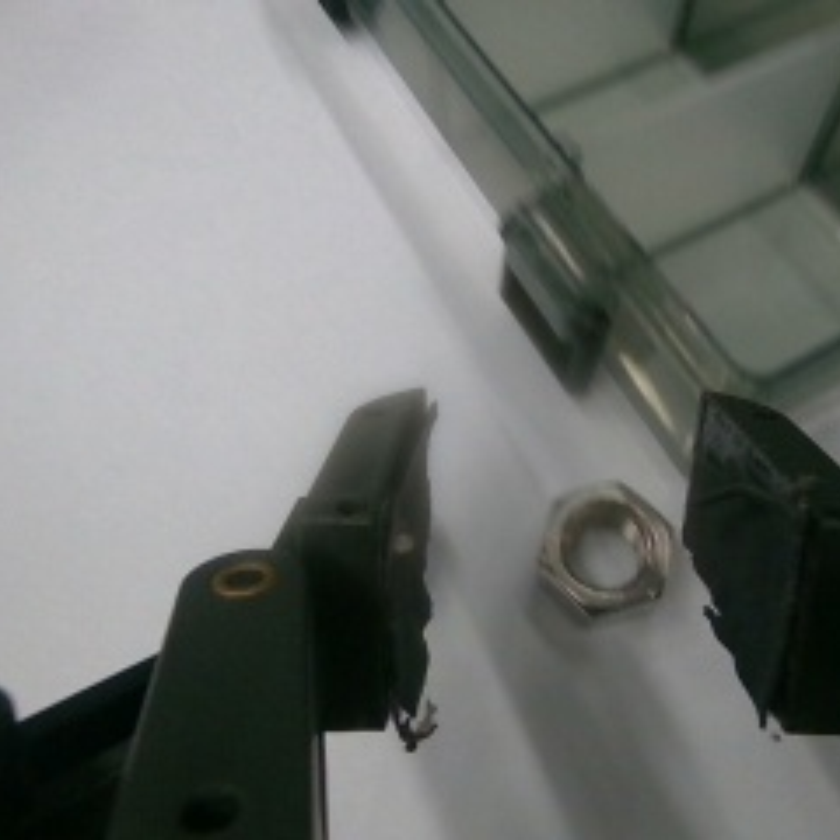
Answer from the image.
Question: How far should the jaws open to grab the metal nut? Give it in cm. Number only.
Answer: 2.2

